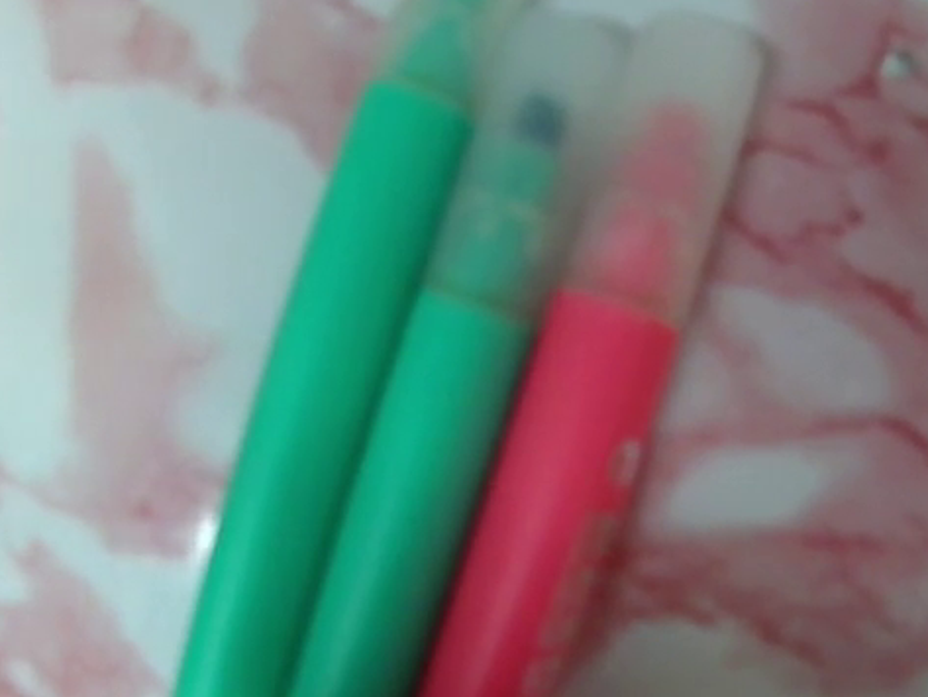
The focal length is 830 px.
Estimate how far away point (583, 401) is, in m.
0.088
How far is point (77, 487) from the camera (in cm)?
11.3
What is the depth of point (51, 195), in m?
0.113
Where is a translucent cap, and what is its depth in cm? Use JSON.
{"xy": [693, 73], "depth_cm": 9.5}
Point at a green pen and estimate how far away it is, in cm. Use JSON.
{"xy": [377, 218], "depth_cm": 9.1}
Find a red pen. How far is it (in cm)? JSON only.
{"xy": [589, 397], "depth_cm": 8.8}
